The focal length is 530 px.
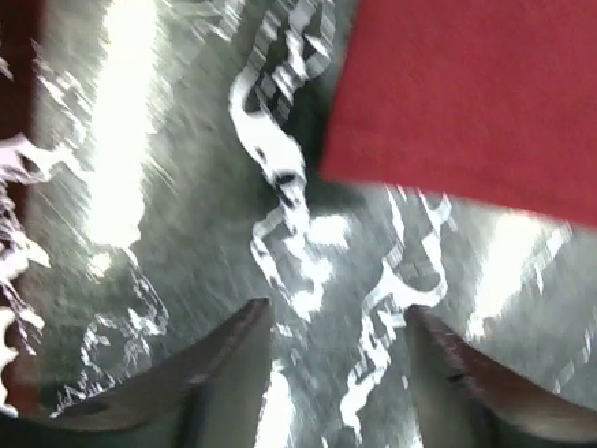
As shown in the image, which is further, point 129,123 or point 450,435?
point 129,123

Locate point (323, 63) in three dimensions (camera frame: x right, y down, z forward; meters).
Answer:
(0.008, -0.051, 0.171)

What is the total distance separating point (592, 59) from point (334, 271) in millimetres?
116

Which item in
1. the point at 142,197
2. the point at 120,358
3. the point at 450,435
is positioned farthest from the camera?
the point at 120,358

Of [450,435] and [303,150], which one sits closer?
[450,435]

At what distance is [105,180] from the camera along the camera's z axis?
18.0 centimetres

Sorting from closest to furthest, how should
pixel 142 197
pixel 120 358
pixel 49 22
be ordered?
pixel 49 22, pixel 142 197, pixel 120 358

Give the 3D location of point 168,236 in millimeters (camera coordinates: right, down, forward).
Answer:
(-45, 5, 189)

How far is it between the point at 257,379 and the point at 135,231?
0.260ft

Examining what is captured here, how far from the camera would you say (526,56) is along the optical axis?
0.566 feet

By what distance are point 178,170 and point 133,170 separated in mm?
14

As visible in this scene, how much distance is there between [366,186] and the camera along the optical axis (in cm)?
18.7

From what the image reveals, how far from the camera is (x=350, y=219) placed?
0.627 feet

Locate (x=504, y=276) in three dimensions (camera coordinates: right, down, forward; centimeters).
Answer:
(8.2, 2.1, 20.4)

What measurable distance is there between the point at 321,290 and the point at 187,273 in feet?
0.162

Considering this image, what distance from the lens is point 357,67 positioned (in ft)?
0.561

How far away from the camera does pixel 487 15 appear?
0.549 feet

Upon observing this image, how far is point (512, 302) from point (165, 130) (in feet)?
0.482

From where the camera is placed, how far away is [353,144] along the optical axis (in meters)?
0.179

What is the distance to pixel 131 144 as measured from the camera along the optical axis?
17.7cm

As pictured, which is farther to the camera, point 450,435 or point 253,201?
point 253,201

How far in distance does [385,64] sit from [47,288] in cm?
13.9

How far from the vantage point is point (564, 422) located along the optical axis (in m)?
0.067
